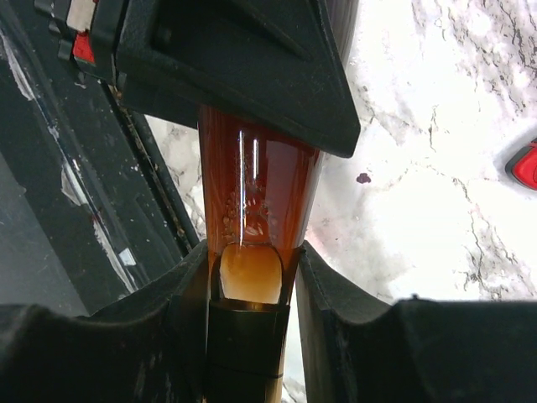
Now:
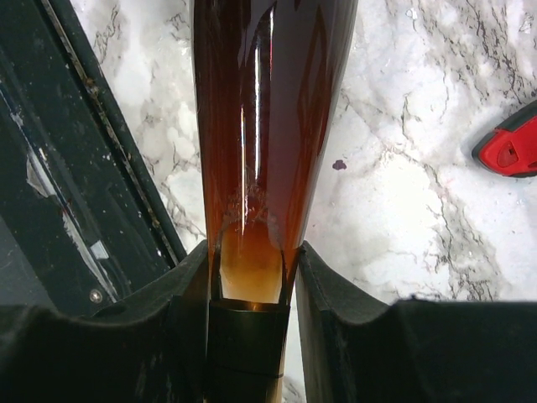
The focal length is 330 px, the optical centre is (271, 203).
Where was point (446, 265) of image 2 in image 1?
[476, 283]
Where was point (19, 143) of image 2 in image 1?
[55, 154]
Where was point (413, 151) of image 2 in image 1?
[441, 165]
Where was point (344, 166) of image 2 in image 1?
[368, 180]
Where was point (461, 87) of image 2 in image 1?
[495, 98]
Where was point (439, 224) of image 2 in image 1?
[468, 240]
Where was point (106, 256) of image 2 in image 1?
[133, 263]
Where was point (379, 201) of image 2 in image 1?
[405, 215]
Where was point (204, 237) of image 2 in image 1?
hidden
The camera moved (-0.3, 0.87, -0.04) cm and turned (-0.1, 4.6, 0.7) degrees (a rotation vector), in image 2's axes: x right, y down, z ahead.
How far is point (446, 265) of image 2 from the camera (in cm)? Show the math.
Same point in image 1: (476, 283)
Lens distortion: small
Corrected for the turn = (476, 283) rotated by (0.1, -4.6, -0.7) degrees = (442, 277)
Shift in y = 277 − 265 = 12 px
Pixels from centre = 277 − 203 = 74 px
Depth = (focal length × move down − pixels from centre × move ahead) ÷ shift = (330 × 0.87 − 74 × (-0.04)) ÷ 12 = (287.1 − (-2.96)) ÷ 12 = 290.06 ÷ 12 = 24.2 cm
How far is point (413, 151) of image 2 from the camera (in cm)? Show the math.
Same point in image 1: (441, 165)
Lens distortion: small
Corrected for the turn = (441, 165) rotated by (0.1, -4.6, -0.7) degrees = (408, 164)
Shift in y = 164 − 151 = 13 px
Pixels from centre = 164 − 203 = -39 px
Depth = (focal length × move down − pixels from centre × move ahead) ÷ shift = (330 × 0.87 − (-39) × (-0.04)) ÷ 13 = (287.1 − 1.56) ÷ 13 = 285.54 ÷ 13 = 22.0 cm
